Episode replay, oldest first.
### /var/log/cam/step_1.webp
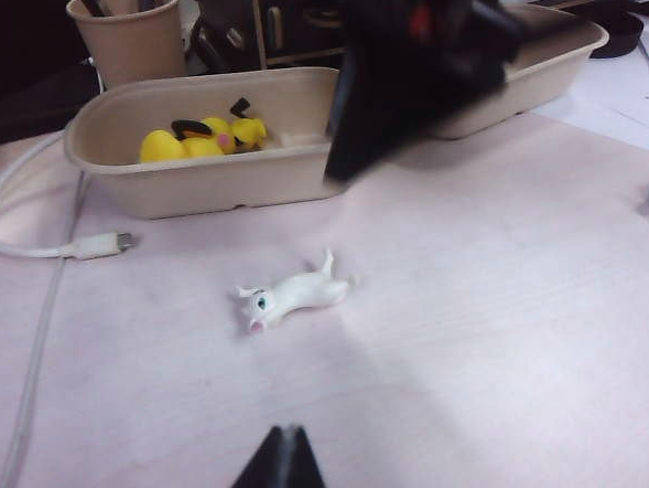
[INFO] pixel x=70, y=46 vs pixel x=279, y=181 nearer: pixel x=279, y=181
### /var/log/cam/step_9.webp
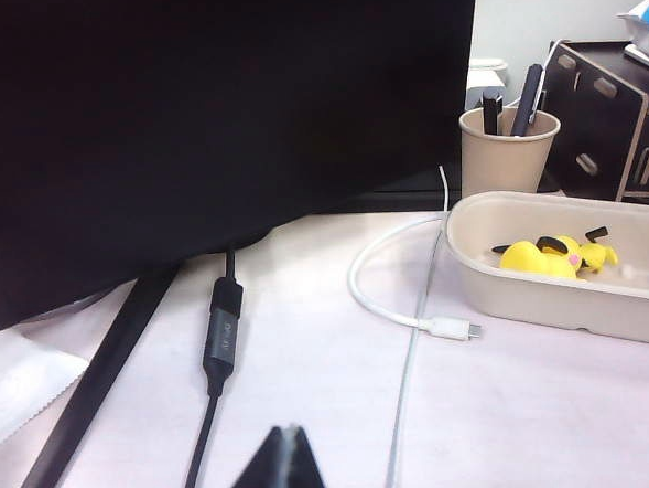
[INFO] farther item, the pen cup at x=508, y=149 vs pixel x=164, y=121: the pen cup at x=508, y=149
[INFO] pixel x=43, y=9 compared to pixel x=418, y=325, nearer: pixel x=43, y=9
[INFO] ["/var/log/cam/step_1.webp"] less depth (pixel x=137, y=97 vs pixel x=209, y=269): pixel x=209, y=269
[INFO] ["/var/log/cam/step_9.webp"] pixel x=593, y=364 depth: 294 mm
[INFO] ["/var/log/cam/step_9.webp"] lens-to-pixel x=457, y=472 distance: 241 mm
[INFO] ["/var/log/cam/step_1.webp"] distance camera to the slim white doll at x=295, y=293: 261 mm
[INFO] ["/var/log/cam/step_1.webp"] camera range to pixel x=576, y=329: 237 mm
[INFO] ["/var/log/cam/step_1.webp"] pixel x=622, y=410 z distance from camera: 205 mm
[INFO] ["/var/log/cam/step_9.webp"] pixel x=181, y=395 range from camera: 292 mm
